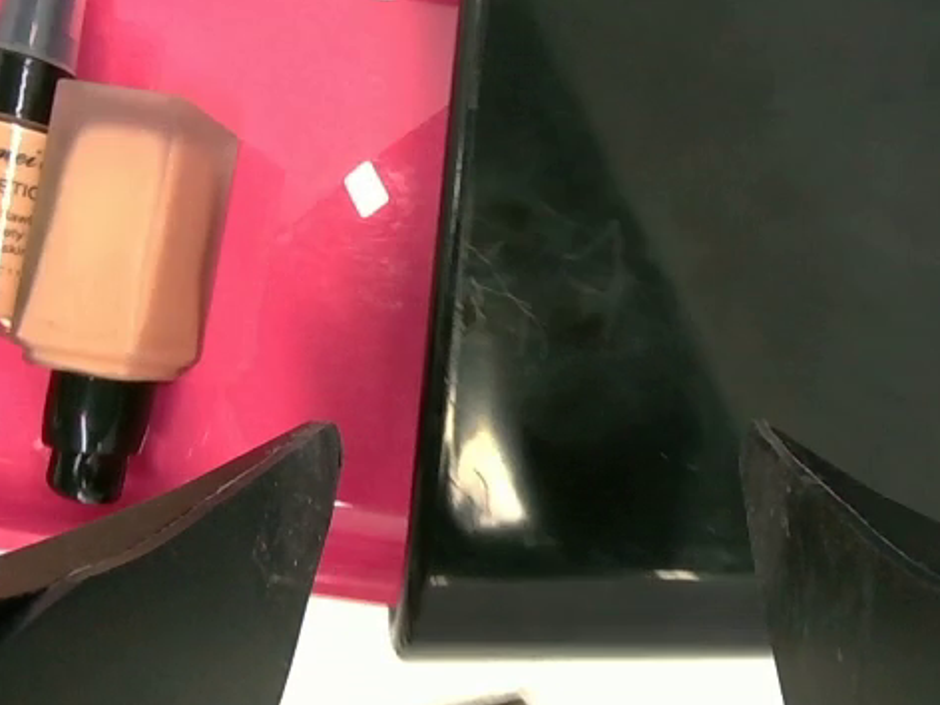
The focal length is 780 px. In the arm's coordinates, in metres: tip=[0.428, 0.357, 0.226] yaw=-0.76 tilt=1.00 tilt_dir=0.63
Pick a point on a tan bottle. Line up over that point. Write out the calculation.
Tan bottle: pixel (140, 166)
Spot straight below the gripper: (523, 441)
Offset right in the image ≈ -0.085 m
Offset up in the image ≈ 0.064 m
Image right, in the arm's axes = (cos(yaw), sin(yaw)) = (cos(-0.76), sin(-0.76)) = (0.725, -0.689)
Image up, in the arm's axes = (-sin(yaw), cos(yaw)) = (0.689, 0.725)
Move = offset right · image right + offset up · image up = -0.085 · (0.725, -0.689) + 0.064 · (0.689, 0.725) = (-0.018, 0.105) m
Target = tip + move = (0.428, 0.357) + (-0.018, 0.105) = (0.410, 0.462) m
Length of the move = √((-0.018)² + 0.105²) = 0.107 m
Lined up to begin with (within 0.02 m)? 0.107 ≥ 0.02, so no
